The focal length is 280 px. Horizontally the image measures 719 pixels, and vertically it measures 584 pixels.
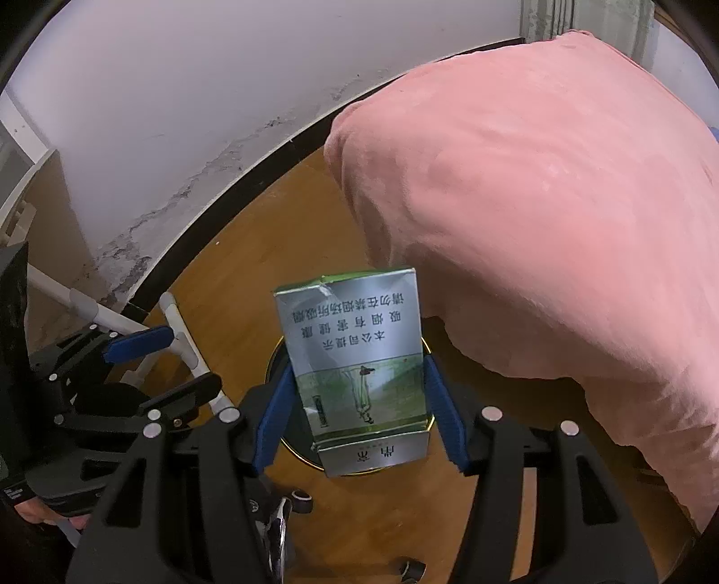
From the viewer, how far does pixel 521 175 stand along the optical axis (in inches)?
8.81

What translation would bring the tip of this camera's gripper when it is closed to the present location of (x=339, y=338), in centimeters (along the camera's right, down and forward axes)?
(-0.9, -2.0, -2.3)

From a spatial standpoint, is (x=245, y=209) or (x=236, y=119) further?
(x=245, y=209)

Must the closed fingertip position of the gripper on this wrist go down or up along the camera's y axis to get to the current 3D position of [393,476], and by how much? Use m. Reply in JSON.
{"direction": "down", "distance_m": 0.348}

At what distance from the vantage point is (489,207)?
0.222 meters

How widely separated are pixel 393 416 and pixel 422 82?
425 millimetres

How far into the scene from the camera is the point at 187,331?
699mm

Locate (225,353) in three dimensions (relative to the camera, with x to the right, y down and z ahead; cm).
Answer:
(-36.0, 15.7, 66.2)

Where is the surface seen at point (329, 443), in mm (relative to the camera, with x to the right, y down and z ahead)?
(-14, 67, 111)

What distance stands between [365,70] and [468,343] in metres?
1.033

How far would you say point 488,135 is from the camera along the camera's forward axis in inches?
9.89

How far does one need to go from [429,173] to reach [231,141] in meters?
0.710

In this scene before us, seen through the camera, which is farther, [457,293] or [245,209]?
[245,209]

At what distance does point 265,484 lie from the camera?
0.494 m

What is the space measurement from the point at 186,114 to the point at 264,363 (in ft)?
2.283

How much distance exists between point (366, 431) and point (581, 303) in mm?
200

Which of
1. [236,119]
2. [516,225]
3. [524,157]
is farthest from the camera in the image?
[236,119]

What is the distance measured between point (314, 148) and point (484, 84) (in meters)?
0.745

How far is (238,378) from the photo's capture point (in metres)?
0.630

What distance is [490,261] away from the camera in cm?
21.7

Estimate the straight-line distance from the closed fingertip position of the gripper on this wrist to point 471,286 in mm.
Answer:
163

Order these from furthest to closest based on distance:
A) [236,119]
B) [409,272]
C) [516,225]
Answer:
[236,119] > [516,225] > [409,272]

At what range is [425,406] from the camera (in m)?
0.116

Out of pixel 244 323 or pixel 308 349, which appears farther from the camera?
pixel 244 323

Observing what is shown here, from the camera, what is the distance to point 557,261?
18.9cm

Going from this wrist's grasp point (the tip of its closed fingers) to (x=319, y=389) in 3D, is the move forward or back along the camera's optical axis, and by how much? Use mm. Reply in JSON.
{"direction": "back", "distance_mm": 23}

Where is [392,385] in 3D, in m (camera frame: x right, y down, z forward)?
(0.013, 0.038, 0.111)
